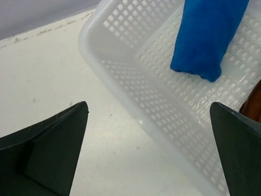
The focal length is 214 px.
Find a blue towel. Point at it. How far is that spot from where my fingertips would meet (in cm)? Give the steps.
Where the fingertips would meet: at (148, 107), depth ≈ 14.9 cm
Blue towel: at (214, 15), depth ≈ 27.1 cm
Ahead = object depth − fingertip depth = 27.1 − 14.9 = 12.2 cm
Right of the fingertips ≈ 8.3 cm
Down from the fingertips ≈ -10.2 cm
Straight-line distance = √(ahead² + right² + down²) = √(12.2² + 8.3² + (-10.2)²) = 17.9 cm
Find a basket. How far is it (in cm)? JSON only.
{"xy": [84, 43], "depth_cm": 28.9}
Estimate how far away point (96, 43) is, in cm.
30.1
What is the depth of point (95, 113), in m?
0.38
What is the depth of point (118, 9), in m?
0.31
